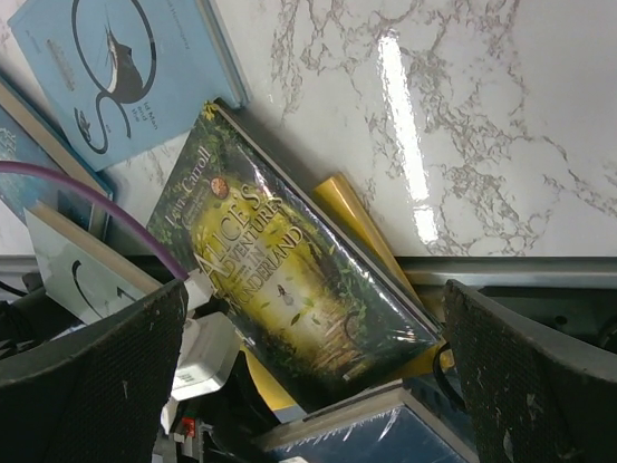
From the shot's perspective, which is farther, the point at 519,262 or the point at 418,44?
the point at 519,262

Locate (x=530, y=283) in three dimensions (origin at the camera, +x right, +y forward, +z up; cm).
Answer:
(13.1, 25.4, -3.1)

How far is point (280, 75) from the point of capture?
28.5 cm

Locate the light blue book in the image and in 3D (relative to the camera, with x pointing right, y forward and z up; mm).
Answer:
(119, 58), at (-145, 334, 133)

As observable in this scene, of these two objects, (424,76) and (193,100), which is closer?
(424,76)

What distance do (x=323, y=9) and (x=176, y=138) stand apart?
167mm

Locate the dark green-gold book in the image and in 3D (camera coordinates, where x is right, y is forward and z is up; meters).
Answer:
(288, 282), at (-0.014, 0.312, -0.036)

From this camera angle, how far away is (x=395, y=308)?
0.273 meters

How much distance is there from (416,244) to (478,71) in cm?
11.3

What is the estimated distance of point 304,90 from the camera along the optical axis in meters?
0.281

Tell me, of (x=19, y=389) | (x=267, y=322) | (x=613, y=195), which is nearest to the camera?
(x=19, y=389)

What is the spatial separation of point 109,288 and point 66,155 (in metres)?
0.131

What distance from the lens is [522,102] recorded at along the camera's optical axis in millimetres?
220

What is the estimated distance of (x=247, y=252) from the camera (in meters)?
0.323

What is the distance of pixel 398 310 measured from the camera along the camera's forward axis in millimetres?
273

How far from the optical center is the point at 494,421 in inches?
4.07

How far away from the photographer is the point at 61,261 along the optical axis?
0.439 m

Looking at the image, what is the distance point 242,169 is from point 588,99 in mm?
201

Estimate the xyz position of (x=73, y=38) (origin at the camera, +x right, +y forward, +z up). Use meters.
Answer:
(-0.190, 0.351, 0.156)
